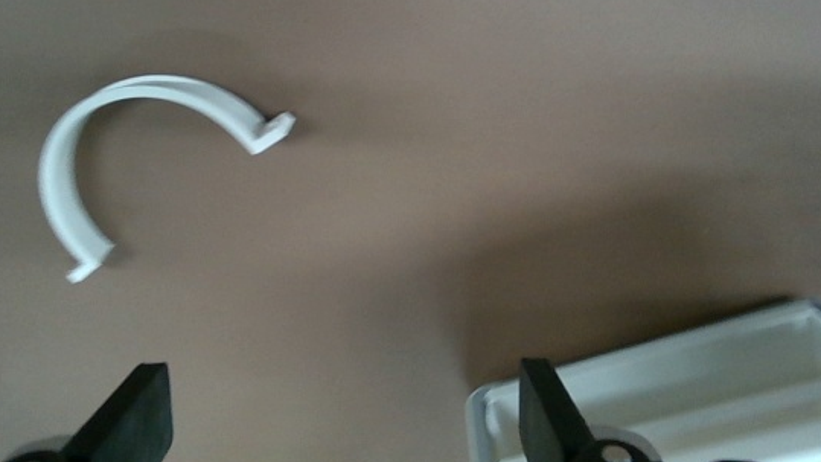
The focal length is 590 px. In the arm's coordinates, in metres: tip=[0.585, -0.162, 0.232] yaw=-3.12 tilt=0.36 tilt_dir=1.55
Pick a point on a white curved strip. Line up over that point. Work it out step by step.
White curved strip: pixel (78, 121)
Where the gripper would land: (374, 85)
Offset right in the picture ≈ -0.188 m
Offset up in the picture ≈ -0.016 m
Picture right, in the arm's axes = (cos(yaw), sin(yaw)) = (cos(-3.12), sin(-3.12)) = (-1.000, -0.022)
Picture up, in the arm's axes = (-sin(yaw), cos(yaw)) = (0.022, -1.000)
Move = offset right × picture right + offset up × picture up = -0.188 × (-1.000, -0.022) + (-0.016) × (0.022, -1.000) = (0.188, 0.020) m
New position = tip + move = (0.585, -0.162) + (0.188, 0.020) = (0.773, -0.142) m
Distance to move = √(0.188² + 0.020²) = 0.189 m
Lined up before the move (within 0.02 m)? 0.189 ≥ 0.02, so no
